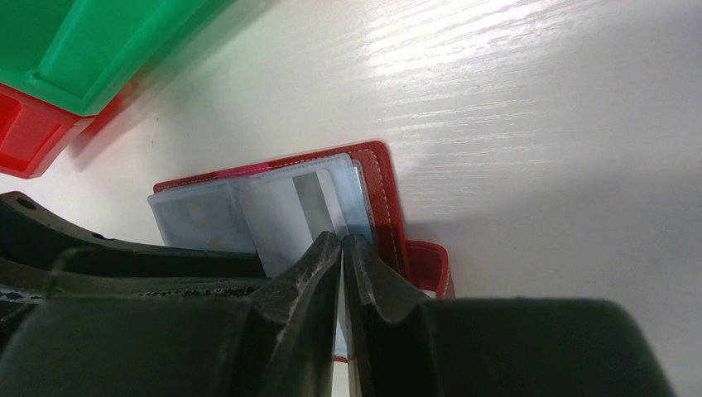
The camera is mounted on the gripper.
Looking through the camera, the point at 432,134 is about 126 mm away.
The point at 341,29 appears at a camera distance of 131 mm.
In this photo, of the point at 500,329 and the point at 64,50, the one closer to the camera is the point at 500,329.
